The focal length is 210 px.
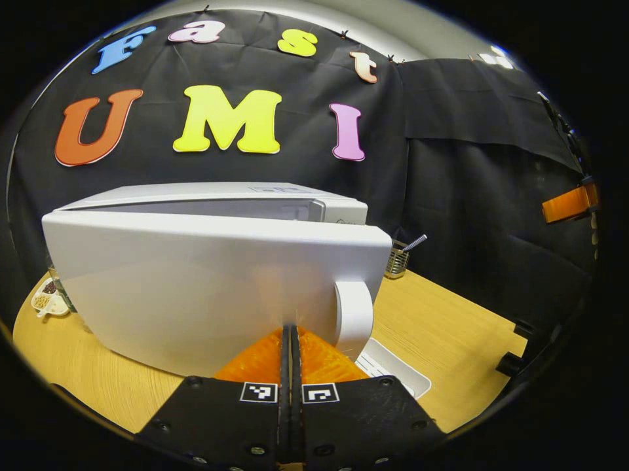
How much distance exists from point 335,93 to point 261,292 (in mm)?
908

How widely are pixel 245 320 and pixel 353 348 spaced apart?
0.256 feet

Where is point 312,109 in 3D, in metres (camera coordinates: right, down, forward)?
(0.003, -0.534, 0.651)

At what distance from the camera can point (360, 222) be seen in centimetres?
25.9

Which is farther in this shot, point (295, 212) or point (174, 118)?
point (174, 118)

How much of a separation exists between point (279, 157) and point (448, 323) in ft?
2.343

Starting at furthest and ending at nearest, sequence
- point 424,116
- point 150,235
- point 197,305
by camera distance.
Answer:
point 424,116 → point 197,305 → point 150,235

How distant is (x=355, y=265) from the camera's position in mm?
130

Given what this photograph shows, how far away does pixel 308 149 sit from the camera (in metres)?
0.685

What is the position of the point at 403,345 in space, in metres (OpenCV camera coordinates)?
(0.160, 0.214, 0.296)

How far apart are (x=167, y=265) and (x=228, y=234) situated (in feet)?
0.158

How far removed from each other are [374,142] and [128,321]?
0.984m

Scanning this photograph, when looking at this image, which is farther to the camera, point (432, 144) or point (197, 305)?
point (432, 144)

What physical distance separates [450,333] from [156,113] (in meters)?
0.973

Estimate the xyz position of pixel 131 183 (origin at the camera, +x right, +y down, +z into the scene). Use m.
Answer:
(-0.495, -0.169, 0.393)

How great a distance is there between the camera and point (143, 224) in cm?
9.7

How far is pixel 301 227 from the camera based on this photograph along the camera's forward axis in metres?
0.123

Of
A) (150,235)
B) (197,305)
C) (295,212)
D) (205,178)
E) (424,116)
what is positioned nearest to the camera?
(150,235)

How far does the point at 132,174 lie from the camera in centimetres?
38.8

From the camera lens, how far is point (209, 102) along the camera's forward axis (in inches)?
18.12

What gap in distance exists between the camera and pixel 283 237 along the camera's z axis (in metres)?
0.116

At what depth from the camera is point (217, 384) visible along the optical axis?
57 mm

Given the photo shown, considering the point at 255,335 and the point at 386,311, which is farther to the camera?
the point at 386,311
